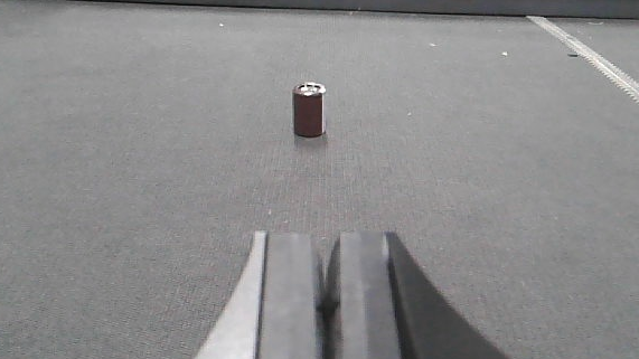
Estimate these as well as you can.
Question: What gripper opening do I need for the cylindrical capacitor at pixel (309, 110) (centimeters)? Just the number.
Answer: 2.7

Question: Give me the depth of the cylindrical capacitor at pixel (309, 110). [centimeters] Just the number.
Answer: 49.7

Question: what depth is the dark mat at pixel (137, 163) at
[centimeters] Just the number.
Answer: 44.2

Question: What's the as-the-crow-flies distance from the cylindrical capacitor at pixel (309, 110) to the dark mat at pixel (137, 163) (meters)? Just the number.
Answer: 0.153

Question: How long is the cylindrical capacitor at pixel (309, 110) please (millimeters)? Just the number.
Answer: 52

